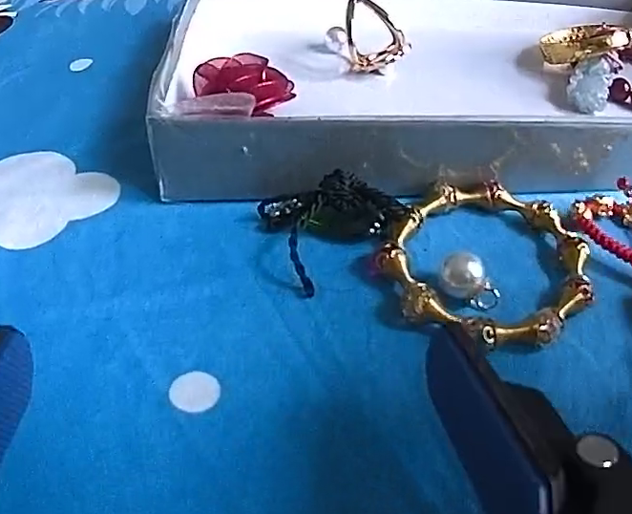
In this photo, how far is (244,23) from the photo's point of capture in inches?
11.88

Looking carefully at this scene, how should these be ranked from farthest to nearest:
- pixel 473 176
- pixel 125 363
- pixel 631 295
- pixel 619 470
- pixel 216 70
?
pixel 216 70
pixel 473 176
pixel 631 295
pixel 125 363
pixel 619 470

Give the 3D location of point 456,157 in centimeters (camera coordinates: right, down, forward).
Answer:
(4.8, -3.2, 19.3)

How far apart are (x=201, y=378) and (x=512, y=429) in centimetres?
8.6

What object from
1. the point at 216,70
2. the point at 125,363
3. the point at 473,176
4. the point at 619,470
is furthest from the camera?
the point at 216,70

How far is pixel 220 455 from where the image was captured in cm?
13.1

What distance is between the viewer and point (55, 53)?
30.2 cm

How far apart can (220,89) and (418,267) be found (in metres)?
0.103

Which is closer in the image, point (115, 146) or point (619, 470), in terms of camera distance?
point (619, 470)

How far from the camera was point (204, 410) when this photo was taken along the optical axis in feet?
0.459

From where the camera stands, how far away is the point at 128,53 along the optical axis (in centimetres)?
29.9

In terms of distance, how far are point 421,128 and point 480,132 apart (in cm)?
2.1

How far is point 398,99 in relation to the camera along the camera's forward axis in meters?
0.256

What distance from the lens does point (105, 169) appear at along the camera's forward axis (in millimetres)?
214

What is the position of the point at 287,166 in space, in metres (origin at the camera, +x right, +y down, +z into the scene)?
(-0.009, -0.029, 0.191)

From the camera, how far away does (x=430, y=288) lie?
0.162 m

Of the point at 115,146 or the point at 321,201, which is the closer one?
the point at 321,201

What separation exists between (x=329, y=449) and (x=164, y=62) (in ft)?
0.503

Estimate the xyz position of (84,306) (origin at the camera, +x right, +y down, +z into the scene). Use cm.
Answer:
(-6.7, 1.5, 16.2)

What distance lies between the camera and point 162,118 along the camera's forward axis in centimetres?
17.6

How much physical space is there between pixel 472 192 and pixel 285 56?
134 millimetres

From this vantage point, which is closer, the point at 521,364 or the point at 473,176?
the point at 521,364

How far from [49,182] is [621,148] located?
217 mm
